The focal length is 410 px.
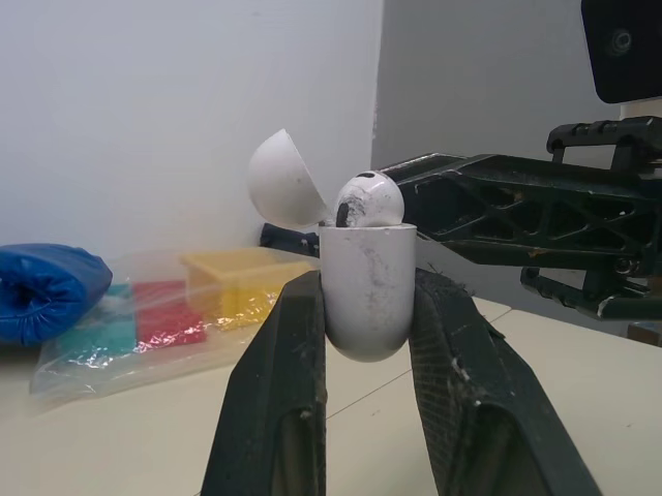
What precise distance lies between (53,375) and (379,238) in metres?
0.409

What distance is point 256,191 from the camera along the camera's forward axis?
0.085 m

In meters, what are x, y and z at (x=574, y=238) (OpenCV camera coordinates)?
(0.062, -0.004, 0.103)

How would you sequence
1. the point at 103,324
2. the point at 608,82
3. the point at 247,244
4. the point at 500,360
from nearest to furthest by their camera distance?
the point at 500,360 < the point at 608,82 < the point at 103,324 < the point at 247,244

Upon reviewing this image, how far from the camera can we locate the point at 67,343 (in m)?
0.397

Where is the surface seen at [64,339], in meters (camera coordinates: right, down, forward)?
(-0.269, 0.087, 0.401)

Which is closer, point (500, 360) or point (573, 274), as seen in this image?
point (500, 360)

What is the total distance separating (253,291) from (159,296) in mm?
116

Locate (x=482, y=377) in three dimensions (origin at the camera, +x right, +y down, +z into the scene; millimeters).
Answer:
(23, 19, 62)

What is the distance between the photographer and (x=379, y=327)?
0.081 meters

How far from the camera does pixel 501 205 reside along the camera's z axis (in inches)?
3.83

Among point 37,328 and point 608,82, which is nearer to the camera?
point 608,82

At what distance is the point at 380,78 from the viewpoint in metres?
0.930

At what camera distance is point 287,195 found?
3.29 inches

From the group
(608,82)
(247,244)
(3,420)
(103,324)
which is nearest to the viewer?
(608,82)

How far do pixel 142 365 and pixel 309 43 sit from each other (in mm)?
667

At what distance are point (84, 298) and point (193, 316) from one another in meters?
0.112

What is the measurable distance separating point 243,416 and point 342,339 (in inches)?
1.17

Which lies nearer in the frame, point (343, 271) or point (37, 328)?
point (343, 271)

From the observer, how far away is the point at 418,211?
9.6 centimetres

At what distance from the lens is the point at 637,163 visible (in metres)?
0.112

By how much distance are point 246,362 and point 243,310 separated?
0.442 metres

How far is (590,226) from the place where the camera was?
0.337ft
